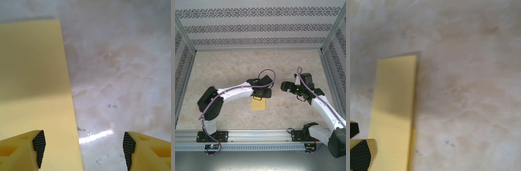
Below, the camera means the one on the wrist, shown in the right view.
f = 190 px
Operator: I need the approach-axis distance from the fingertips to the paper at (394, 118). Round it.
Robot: 17 centimetres
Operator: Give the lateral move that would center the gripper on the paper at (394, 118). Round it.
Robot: Left by 10 centimetres
